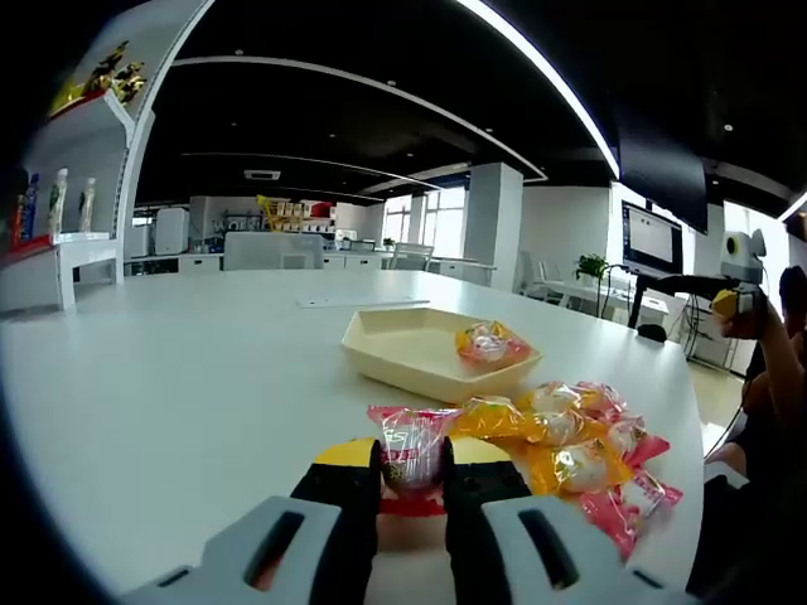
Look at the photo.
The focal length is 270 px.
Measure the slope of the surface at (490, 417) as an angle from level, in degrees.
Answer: 19 deg.
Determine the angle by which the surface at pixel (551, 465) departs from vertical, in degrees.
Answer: 79 deg.
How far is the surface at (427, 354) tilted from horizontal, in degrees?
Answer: 2 deg.
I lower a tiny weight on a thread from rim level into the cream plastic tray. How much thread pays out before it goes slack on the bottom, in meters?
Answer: 0.03 m.
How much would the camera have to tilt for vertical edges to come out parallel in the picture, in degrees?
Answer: 12 deg.
